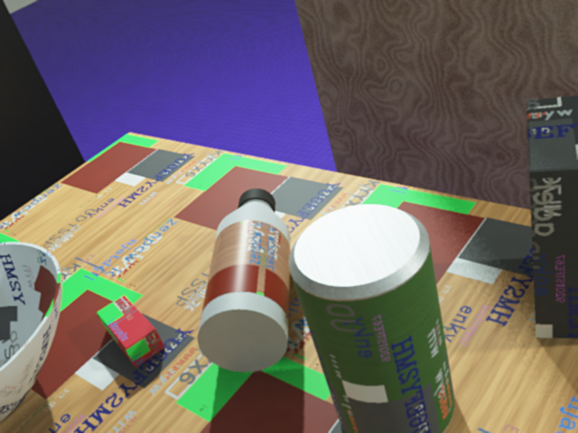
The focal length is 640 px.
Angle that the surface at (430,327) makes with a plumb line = 0°
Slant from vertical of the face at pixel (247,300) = 69°
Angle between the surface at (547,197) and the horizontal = 90°
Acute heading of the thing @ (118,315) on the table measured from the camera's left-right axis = 53°
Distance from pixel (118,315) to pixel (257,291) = 5 in
